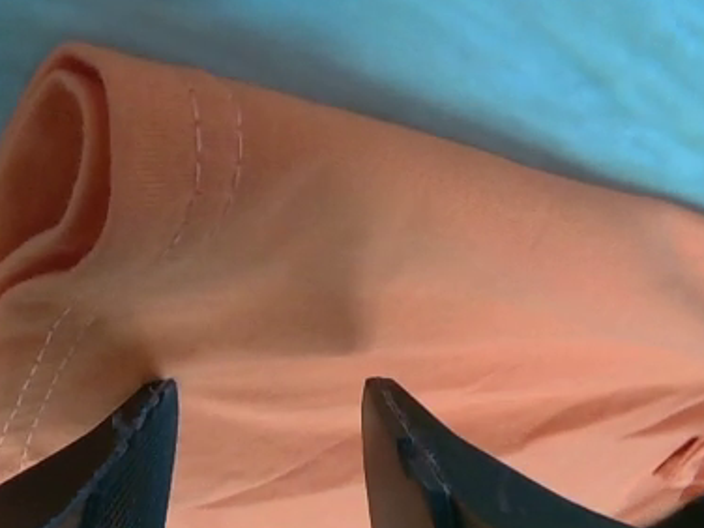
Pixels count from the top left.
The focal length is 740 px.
(1) pointing line of jaws within 2 centimeters of the orange cloth at column 251, row 244
Return a boolean.
Solution: False
